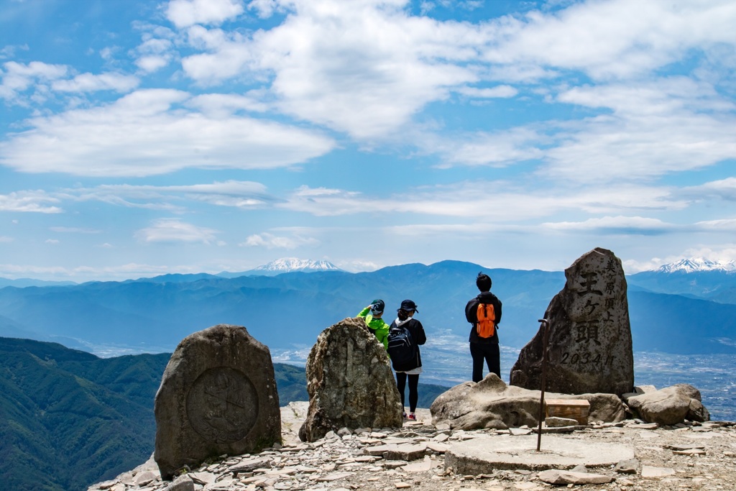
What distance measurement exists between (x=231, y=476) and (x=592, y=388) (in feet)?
29.3

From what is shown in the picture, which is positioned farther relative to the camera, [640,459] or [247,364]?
[247,364]

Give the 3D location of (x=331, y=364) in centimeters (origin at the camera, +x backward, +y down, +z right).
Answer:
(-1309, 236, -72)

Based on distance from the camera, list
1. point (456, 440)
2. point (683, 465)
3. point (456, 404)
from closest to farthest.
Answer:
point (683, 465), point (456, 440), point (456, 404)

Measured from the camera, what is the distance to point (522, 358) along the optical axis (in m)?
16.2

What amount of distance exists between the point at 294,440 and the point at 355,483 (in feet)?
14.4

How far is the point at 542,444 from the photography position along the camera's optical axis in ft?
34.0

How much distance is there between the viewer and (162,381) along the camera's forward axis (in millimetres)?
11453

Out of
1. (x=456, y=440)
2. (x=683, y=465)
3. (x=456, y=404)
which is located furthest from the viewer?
(x=456, y=404)

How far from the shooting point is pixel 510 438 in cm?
1088

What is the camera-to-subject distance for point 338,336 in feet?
43.5

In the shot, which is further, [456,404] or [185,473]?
[456,404]

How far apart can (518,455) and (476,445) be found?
936 mm

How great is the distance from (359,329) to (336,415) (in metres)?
1.74

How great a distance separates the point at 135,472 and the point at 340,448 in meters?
4.55

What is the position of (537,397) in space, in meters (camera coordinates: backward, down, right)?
(-12.64, 2.92, 3.25)

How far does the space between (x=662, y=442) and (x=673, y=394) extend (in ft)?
9.14

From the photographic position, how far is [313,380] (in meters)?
13.6

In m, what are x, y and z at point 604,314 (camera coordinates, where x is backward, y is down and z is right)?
(-15.74, 1.64, 5.63)

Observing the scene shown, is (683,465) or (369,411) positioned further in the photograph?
(369,411)

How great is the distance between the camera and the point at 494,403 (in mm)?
12492

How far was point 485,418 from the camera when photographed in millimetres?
12297

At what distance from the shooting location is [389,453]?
1040cm
